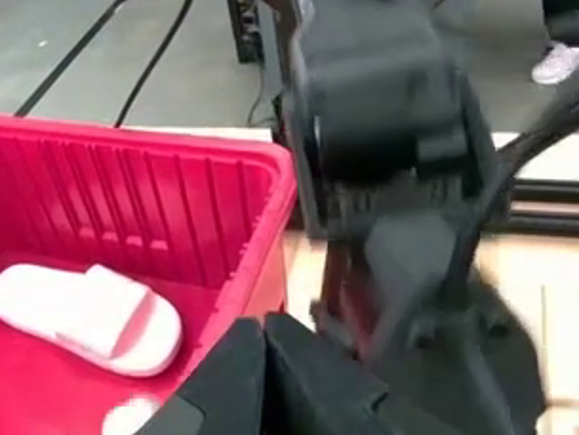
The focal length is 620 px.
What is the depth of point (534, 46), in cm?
233.7
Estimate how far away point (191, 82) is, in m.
2.692
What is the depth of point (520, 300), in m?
0.632
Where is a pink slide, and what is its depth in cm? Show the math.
Position in the image: (88, 310)
Edges: (69, 350), (106, 268)
Size in the image = √((106 − 69)² + (350 − 268)²) = 90 px
Actual size ≈ 9.6 cm
Depth = focal length × actual size ÷ size in the image = 620 × 9.6 ÷ 90 = 66.1 cm
